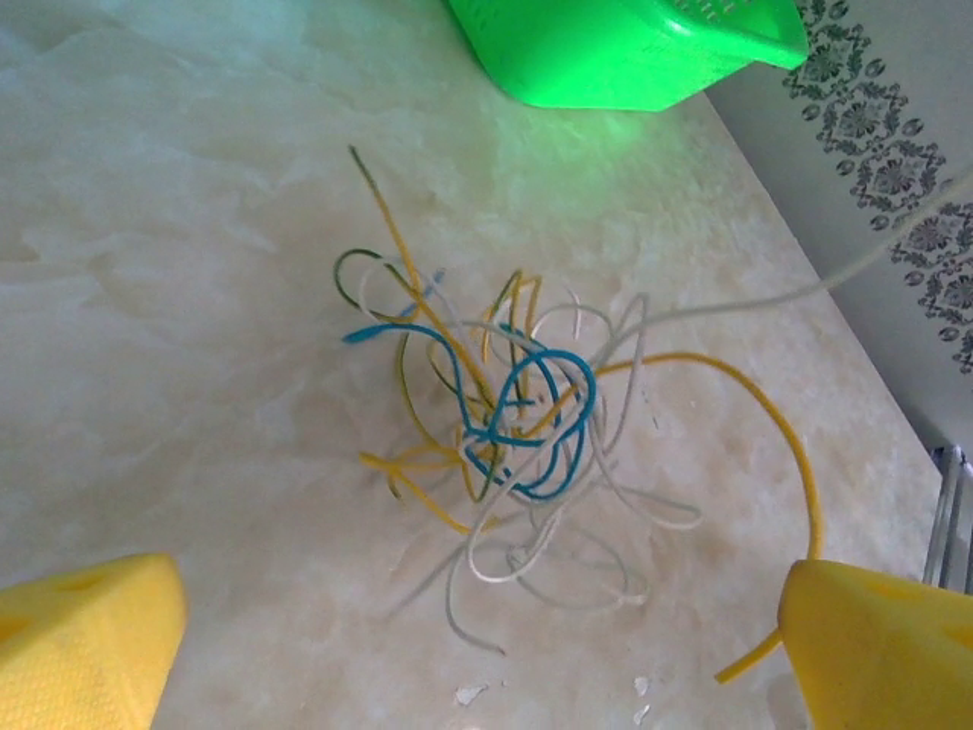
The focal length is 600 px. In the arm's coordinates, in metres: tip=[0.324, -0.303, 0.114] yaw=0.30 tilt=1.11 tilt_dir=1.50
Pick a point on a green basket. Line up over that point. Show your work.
Green basket: at (639, 46)
Spot straight below the gripper: (268, 639)
Offset right in the image ~ 0.097 m
Offset up in the image ~ 0.255 m
Image right, in the arm's axes = (cos(yaw), sin(yaw)) = (cos(0.30), sin(0.30)) = (0.955, 0.296)
Image up, in the arm's axes = (-sin(yaw), cos(yaw)) = (-0.296, 0.955)
Move = offset right * image right + offset up * image up = 0.097 * (0.955, 0.296) + 0.255 * (-0.296, 0.955) = (0.017, 0.272) m
Goal = tip + move = (0.324, -0.303) + (0.017, 0.272) = (0.341, -0.031) m
Distance to move = sqrt(0.017**2 + 0.272**2) = 0.273 m
Already lined up (within 0.02 m)? 0.273 >= 0.02, so no
